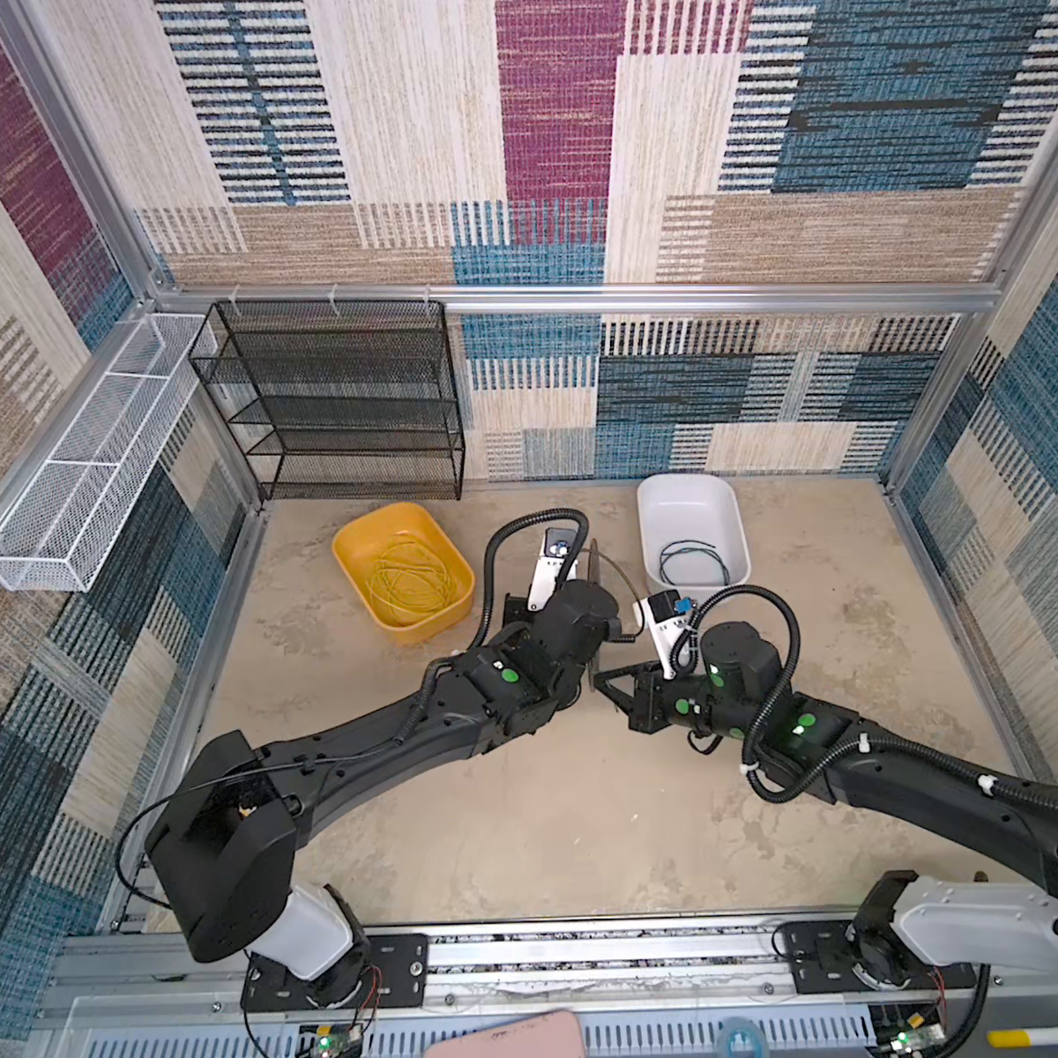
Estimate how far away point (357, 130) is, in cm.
81.0
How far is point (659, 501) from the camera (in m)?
1.167
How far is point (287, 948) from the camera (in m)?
0.564
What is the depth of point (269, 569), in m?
1.112
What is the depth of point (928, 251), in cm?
96.0
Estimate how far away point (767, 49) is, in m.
0.757
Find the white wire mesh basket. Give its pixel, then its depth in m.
(64, 529), 0.717 m
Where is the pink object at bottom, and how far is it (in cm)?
(550, 1033), 68.8 cm
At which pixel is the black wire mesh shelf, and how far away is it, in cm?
(324, 398), 112.6 cm
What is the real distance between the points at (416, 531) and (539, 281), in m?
0.445
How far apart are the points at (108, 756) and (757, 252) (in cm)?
109.9
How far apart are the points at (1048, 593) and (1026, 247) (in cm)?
47.6
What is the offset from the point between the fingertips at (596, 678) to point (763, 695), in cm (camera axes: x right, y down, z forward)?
14.0, -1.9, -17.6
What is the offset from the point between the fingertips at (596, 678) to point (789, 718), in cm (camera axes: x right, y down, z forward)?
17.1, 0.7, -15.7
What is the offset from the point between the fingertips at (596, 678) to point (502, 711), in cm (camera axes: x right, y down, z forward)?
-9.4, -1.7, -23.2
